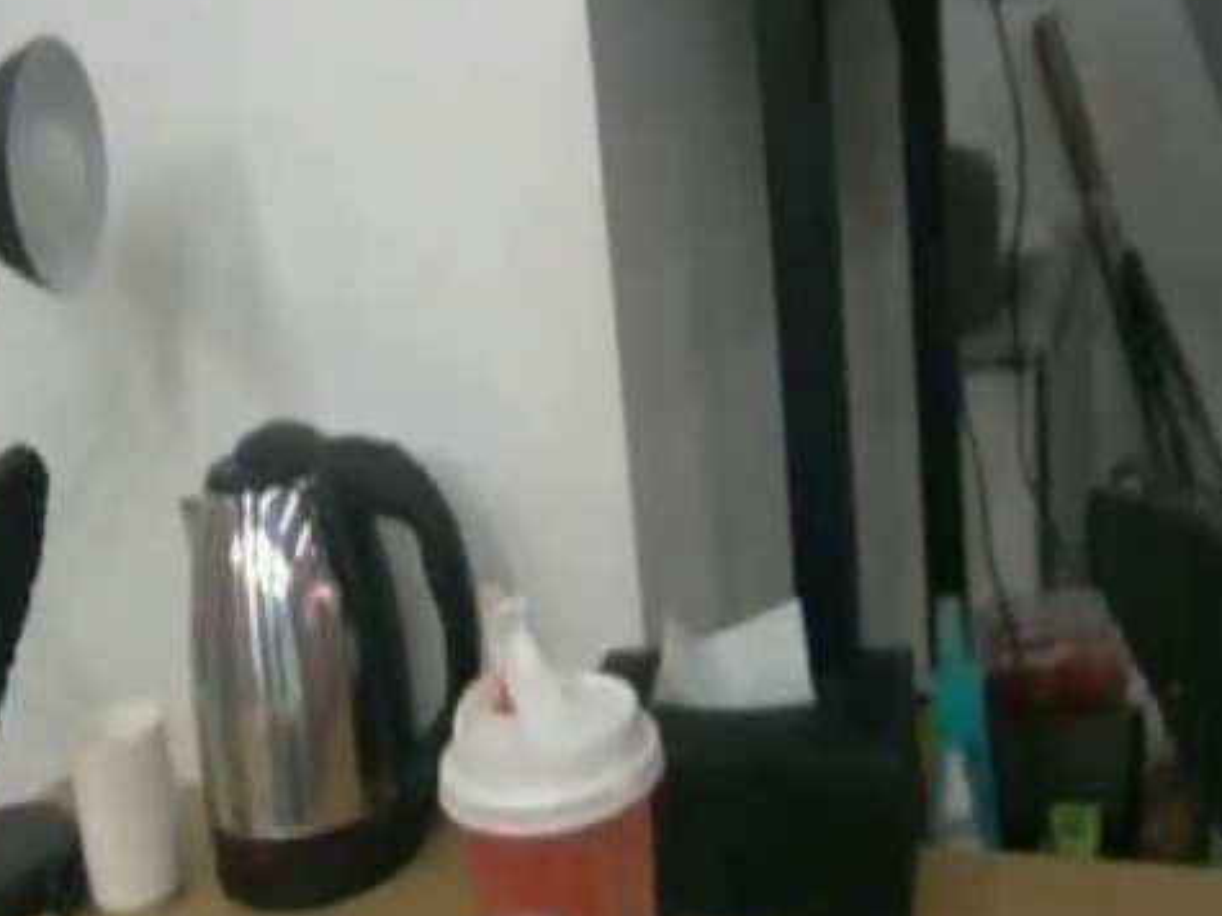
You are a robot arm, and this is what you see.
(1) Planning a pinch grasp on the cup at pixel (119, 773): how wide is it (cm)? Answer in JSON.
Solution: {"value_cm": 6.7}
